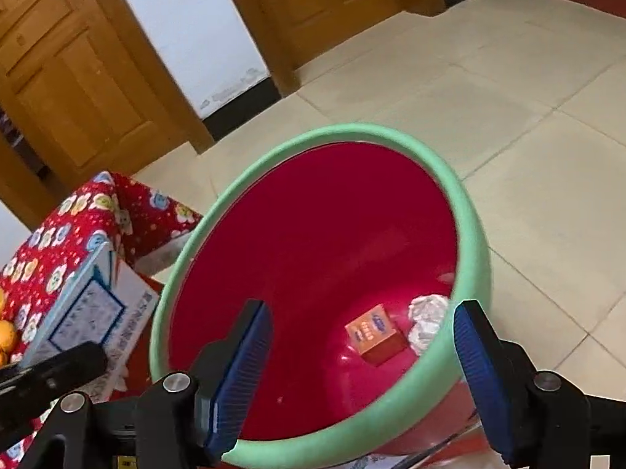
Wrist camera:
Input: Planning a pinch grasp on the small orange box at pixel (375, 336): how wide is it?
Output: ~52 mm
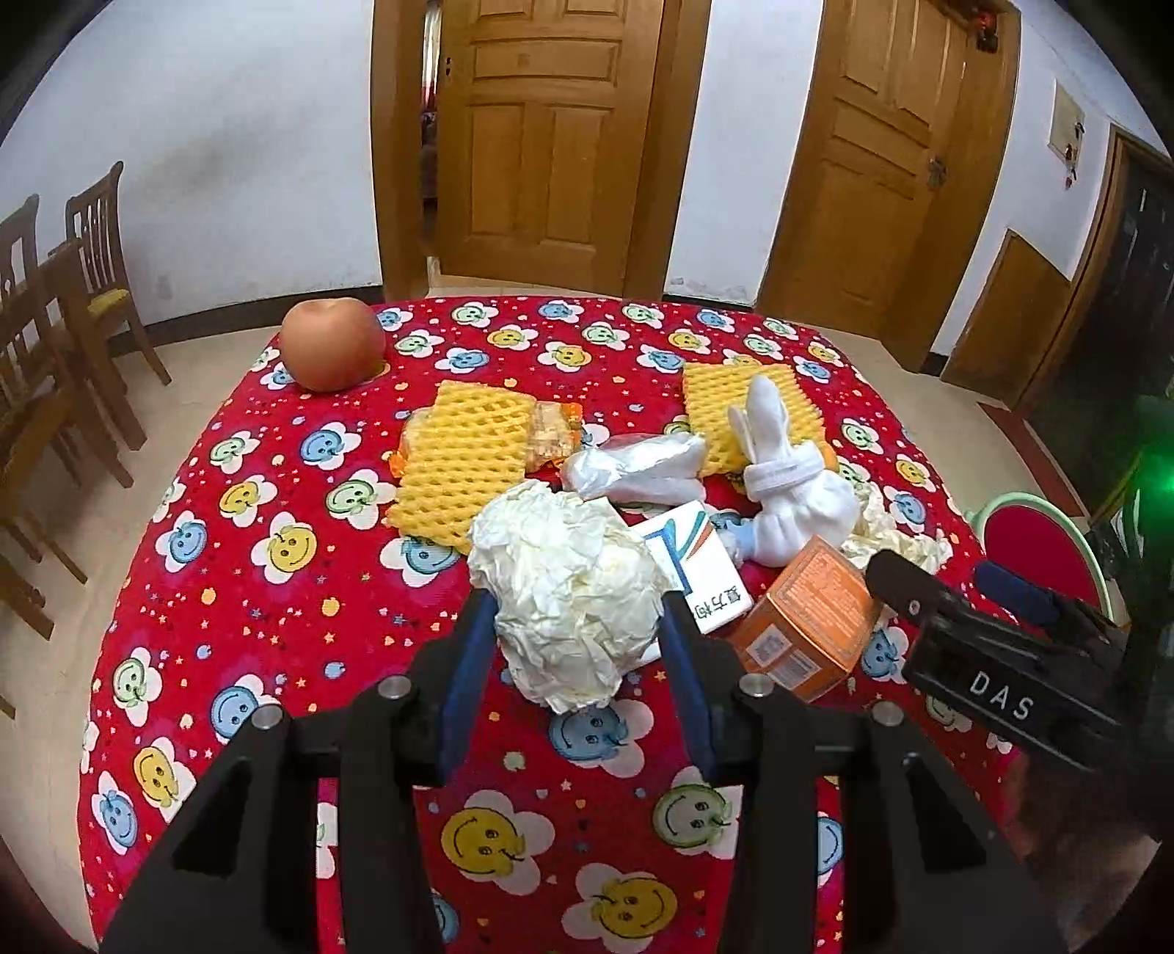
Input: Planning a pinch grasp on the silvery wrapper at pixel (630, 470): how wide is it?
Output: ~33 mm
